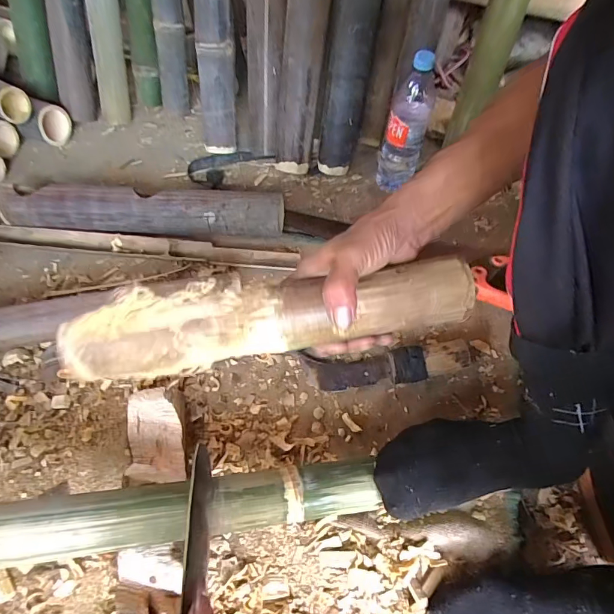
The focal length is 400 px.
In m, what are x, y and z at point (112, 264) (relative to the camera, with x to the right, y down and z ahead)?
(-0.334, -0.068, 0.685)

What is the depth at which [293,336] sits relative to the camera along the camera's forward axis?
1.131 feet

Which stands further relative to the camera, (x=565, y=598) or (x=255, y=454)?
(x=255, y=454)

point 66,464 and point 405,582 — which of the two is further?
point 66,464

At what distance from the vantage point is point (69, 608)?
0.394m

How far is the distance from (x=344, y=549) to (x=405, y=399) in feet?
0.705

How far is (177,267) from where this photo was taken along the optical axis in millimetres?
685

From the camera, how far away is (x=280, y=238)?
0.725 metres

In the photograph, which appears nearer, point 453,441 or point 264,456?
point 453,441

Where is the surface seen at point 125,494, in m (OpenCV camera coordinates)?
(-0.183, 0.190, 0.381)

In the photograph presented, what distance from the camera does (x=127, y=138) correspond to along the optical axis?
908mm

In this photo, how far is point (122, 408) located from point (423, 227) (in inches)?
17.75

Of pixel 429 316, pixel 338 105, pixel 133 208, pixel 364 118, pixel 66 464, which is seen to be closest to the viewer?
pixel 429 316

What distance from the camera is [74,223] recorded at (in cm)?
70.1

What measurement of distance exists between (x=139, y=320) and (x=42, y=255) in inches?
19.23

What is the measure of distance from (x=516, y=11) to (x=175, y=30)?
620 mm

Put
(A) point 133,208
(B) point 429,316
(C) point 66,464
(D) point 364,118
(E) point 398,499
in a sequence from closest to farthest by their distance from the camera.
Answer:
(B) point 429,316, (E) point 398,499, (C) point 66,464, (A) point 133,208, (D) point 364,118

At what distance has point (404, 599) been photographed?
15.93 inches

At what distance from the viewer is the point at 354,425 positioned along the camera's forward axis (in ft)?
1.709

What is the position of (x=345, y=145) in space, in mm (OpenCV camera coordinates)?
(71, -298, 789)

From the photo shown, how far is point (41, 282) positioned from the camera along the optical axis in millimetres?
679

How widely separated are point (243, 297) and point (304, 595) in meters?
0.335

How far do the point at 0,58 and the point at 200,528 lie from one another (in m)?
1.128
